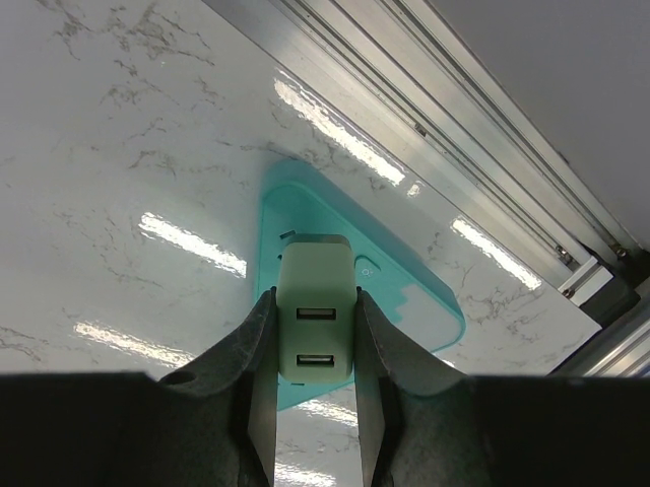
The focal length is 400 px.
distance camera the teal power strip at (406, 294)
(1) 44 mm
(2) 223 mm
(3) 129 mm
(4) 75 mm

2

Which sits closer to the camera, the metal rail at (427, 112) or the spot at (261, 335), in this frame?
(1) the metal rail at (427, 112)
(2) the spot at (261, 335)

2

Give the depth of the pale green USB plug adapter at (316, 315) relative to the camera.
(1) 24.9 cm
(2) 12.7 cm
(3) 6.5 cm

2

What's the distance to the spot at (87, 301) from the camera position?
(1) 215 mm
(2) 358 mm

1

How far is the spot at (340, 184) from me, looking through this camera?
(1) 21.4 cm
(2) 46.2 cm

1

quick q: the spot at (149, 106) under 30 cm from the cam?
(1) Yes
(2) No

1

